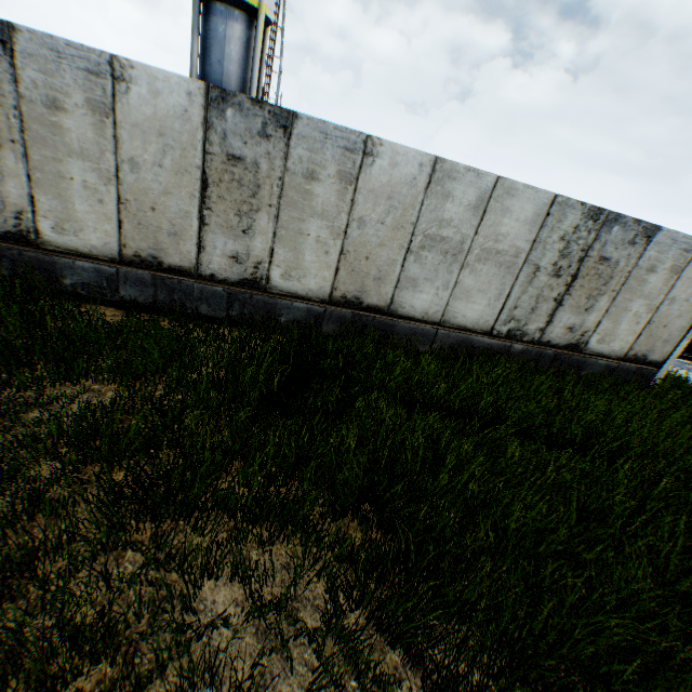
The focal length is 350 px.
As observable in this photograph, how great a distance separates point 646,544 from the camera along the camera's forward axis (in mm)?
3799

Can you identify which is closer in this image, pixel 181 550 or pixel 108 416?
pixel 181 550

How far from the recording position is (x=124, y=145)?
5219 millimetres

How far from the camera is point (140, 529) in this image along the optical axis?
2959 mm

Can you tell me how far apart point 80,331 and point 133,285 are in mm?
1528

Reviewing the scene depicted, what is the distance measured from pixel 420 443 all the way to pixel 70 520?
355 centimetres

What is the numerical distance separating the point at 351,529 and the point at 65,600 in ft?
7.58

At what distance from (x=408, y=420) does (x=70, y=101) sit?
6614mm

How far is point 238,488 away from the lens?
11.3ft

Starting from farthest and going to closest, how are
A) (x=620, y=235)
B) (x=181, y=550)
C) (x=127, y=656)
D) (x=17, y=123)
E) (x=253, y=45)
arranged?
(x=253, y=45) → (x=620, y=235) → (x=17, y=123) → (x=181, y=550) → (x=127, y=656)

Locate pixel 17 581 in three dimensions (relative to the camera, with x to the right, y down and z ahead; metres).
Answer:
(-2.39, 1.71, 2.52)

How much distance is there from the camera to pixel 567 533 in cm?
355

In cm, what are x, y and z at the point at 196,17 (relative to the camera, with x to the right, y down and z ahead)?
(-766, -1678, 1769)

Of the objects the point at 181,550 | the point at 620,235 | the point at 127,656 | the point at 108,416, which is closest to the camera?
the point at 127,656

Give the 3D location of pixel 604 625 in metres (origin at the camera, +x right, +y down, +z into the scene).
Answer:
(2.23, 2.41, 2.98)

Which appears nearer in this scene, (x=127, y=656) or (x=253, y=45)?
(x=127, y=656)

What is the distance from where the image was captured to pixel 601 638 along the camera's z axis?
2844 millimetres

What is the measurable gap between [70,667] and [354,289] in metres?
5.85

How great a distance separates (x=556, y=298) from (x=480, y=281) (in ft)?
6.06

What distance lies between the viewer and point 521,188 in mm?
6238

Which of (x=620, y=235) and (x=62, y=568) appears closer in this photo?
(x=62, y=568)

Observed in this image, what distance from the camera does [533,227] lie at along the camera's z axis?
6.60 metres

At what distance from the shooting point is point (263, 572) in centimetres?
286
